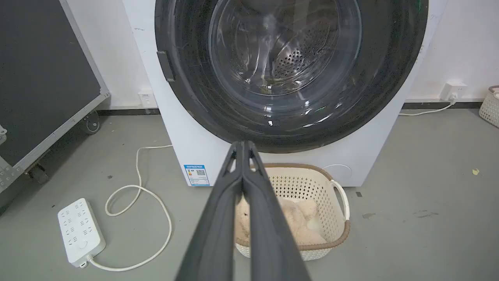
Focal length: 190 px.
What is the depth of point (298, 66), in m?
0.45
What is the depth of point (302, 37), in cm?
41.0
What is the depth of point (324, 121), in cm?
44.1
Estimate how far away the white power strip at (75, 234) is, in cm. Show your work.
Real size ≈ 10.8 cm
Endpoints: (63, 240), (98, 226)
Size in the image = √((98 - 63)² + (240 - 226)²) = 38 px
Depth = focal length × real size / size in the image = 190 × 10.8 / 38 = 54.0 cm
